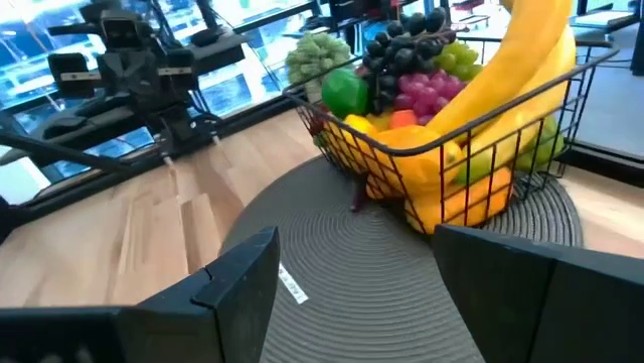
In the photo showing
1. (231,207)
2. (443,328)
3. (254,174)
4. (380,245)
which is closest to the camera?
(443,328)

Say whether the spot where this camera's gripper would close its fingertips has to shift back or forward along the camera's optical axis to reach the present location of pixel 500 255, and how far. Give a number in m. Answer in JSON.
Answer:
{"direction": "back", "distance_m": 0.036}

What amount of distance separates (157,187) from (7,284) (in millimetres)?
239

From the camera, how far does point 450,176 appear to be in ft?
0.869

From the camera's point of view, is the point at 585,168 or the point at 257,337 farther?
the point at 585,168

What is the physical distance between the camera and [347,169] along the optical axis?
16.93 inches

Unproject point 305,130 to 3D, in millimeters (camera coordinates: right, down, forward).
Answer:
(-44, -100, 637)

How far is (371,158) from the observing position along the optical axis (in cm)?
31.1

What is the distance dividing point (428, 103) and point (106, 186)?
66.1 centimetres

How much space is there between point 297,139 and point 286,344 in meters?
0.405

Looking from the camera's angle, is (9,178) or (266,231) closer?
(266,231)

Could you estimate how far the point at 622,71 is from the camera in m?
2.307

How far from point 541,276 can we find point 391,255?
0.258m

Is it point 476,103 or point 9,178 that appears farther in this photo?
point 9,178

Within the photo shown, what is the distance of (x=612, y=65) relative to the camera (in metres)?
2.410

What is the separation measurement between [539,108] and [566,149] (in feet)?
0.269

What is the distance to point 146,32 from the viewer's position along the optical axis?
0.495 m

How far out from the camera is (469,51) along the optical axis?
14.70 inches

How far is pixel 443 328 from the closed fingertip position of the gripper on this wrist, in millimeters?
177

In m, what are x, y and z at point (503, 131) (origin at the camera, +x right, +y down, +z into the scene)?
(0.145, -0.042, 0.267)

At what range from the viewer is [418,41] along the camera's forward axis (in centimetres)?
35.1

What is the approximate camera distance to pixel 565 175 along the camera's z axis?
1.108ft

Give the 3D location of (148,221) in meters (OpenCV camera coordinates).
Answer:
(-0.276, 0.060, 0.498)

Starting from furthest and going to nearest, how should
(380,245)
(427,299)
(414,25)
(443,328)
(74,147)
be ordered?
(74,147) → (414,25) → (380,245) → (427,299) → (443,328)

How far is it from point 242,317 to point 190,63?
0.540 m

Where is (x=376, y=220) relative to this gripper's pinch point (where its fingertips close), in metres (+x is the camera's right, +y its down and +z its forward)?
(0.044, 0.023, 0.252)

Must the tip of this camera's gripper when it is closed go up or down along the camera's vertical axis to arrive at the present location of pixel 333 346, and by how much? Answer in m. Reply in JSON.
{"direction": "down", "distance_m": 0.109}
